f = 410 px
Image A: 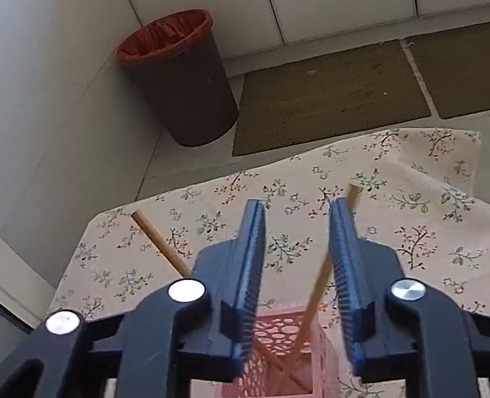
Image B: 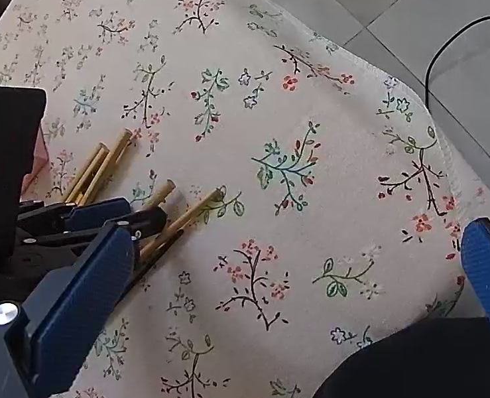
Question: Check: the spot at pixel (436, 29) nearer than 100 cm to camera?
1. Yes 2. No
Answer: 1

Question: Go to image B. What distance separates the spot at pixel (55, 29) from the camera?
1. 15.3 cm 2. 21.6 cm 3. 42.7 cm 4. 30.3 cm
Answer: 3

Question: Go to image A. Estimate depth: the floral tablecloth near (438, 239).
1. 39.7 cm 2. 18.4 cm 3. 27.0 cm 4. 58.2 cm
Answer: 1

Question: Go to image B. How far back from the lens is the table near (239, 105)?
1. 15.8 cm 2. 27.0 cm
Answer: 2

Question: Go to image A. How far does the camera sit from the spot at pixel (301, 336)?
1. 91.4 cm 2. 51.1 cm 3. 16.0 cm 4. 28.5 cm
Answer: 4

